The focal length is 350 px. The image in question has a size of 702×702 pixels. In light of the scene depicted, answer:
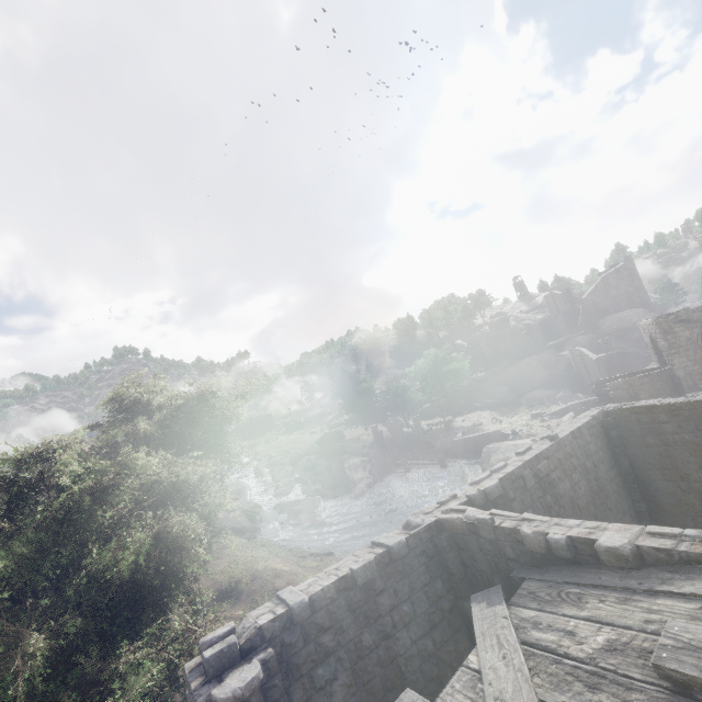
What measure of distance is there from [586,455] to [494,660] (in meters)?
9.96

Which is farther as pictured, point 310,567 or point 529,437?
point 529,437

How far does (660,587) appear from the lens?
16.1ft

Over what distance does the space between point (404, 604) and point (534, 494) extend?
219 inches

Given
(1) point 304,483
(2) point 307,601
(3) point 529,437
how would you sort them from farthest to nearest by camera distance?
(1) point 304,483 → (3) point 529,437 → (2) point 307,601

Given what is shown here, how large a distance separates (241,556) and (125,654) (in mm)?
15284

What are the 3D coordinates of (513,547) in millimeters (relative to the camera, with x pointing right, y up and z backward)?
(3377, -4082, -7277)

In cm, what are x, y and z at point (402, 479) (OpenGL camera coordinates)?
(664, -1678, -4569)

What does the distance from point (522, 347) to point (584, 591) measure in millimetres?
71938

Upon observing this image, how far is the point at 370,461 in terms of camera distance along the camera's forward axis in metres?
53.1

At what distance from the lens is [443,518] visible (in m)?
8.72

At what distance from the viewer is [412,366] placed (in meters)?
64.5

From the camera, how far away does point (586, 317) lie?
223 ft

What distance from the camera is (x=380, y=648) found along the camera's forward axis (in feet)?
23.8

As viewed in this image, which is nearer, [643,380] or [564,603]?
[564,603]

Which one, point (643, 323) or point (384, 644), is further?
point (643, 323)

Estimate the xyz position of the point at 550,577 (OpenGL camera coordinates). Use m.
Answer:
(3.64, -4.14, -6.41)

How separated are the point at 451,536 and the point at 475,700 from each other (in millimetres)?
3928

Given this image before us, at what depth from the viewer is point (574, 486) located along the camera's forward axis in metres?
11.9

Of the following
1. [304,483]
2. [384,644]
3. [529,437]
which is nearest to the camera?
[384,644]

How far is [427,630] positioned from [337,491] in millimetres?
44775

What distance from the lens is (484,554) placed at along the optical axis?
26.1 feet

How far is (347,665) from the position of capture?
686 cm
